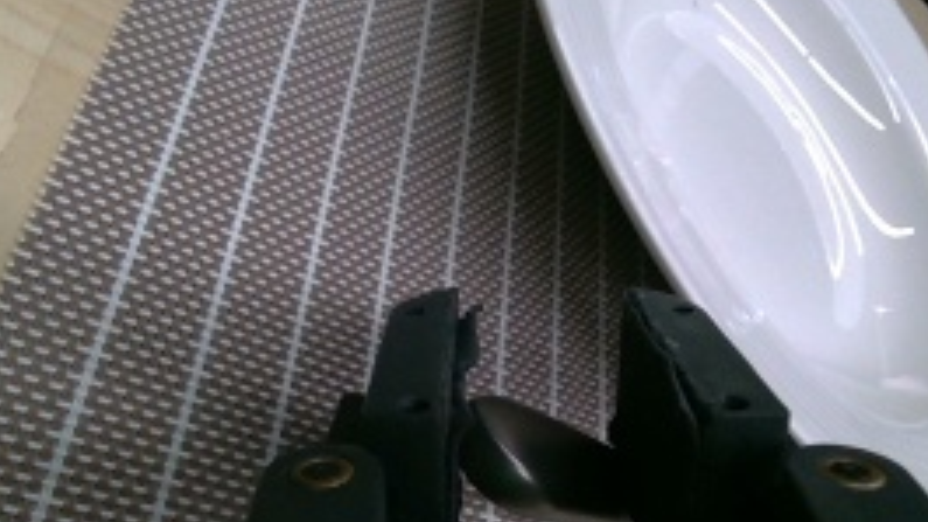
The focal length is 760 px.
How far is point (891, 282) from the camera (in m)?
0.230
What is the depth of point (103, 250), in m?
0.100
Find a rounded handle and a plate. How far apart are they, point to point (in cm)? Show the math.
Rounded handle: pixel (551, 467), depth ≈ 8.8 cm
Plate: pixel (789, 162), depth ≈ 23.0 cm
Gap across the image ≈ 10.7 cm
Depth gap = 23.0 − 8.8 = 14.2 cm
Straight-line distance = √(gap across the image² + depth gap²) = √(10.7² + 14.2²) = 17.8 cm
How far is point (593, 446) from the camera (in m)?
0.093
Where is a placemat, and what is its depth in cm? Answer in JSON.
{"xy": [264, 162], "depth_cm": 12.1}
